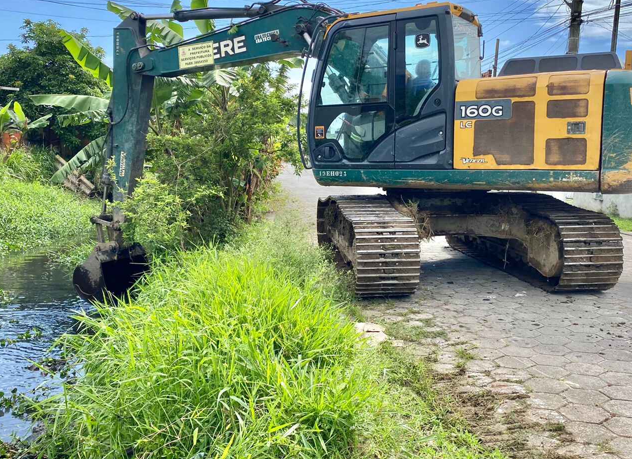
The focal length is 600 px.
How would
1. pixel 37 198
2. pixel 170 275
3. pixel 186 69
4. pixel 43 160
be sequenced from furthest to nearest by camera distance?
pixel 43 160, pixel 37 198, pixel 186 69, pixel 170 275

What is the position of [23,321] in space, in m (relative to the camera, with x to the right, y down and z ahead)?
(-3.23, 1.01, 6.71)

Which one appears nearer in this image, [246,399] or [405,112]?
[246,399]

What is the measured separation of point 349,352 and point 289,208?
10.8m

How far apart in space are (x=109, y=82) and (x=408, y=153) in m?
7.77

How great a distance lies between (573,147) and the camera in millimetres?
5725

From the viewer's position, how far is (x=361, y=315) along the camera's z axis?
5.41 meters

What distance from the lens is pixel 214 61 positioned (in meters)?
7.28

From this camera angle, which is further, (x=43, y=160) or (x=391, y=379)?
(x=43, y=160)

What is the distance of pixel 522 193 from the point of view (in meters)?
7.46

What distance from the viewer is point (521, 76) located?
19.5ft

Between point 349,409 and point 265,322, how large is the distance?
958 mm

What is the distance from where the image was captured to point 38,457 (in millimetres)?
3372

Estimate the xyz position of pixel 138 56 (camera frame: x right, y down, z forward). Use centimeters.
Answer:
(-227, -222, 761)

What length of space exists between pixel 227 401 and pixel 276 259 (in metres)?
2.89

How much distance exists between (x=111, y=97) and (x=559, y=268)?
586 cm

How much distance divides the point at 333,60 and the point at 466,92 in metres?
1.50

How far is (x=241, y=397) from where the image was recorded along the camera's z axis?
3.21m

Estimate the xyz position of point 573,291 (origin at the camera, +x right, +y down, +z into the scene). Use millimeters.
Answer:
(2793, 676, 6432)

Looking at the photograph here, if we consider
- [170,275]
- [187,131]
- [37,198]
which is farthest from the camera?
[37,198]

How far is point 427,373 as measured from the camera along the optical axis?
4068 millimetres

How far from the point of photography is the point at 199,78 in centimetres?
1081

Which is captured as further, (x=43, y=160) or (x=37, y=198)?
(x=43, y=160)
